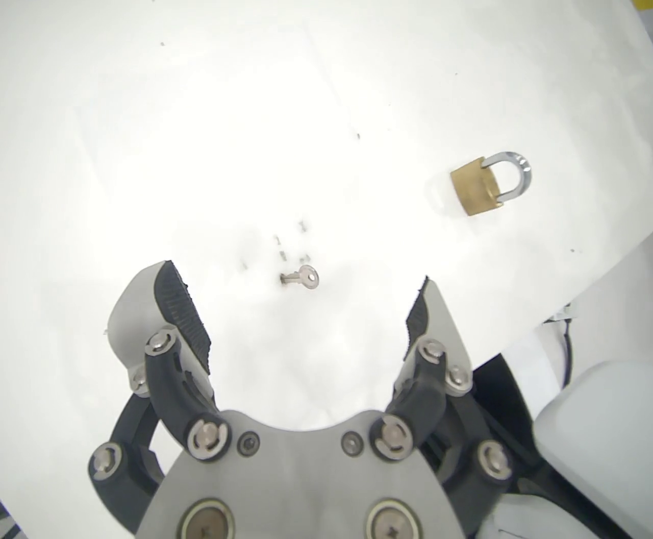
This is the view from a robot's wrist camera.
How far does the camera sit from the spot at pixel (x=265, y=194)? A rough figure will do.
Approximately 203 millimeters
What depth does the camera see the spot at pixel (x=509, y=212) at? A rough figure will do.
Approximately 241 millimeters
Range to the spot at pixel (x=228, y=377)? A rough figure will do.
Approximately 199 millimeters
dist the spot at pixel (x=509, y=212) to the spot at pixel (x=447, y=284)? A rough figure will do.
Approximately 104 millimeters
